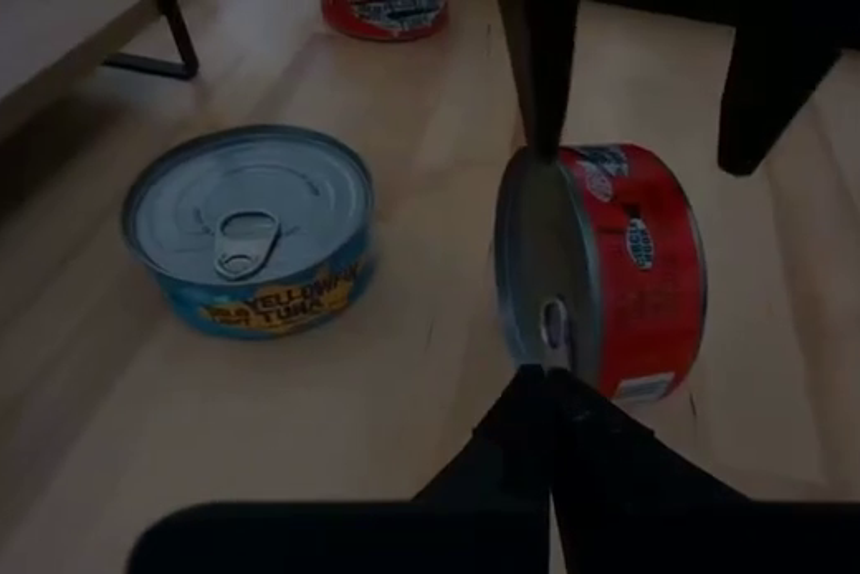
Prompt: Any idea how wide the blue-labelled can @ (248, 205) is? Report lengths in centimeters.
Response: Approx. 8.1 cm.

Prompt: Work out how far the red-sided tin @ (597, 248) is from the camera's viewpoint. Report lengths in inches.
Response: Approx. 5.3 in.

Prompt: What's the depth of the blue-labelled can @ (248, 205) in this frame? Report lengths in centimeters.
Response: Approx. 19.4 cm.

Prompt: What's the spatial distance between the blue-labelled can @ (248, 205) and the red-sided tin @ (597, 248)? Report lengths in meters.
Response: Approx. 0.133 m.

